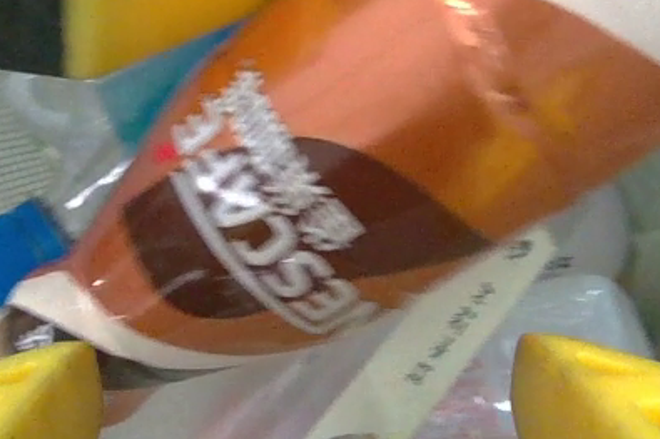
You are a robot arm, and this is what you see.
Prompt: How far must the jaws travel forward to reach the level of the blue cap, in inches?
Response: 2.7 inches along the approach axis.

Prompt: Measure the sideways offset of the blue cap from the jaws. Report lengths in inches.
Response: I'd say 2.9 inches to the left.

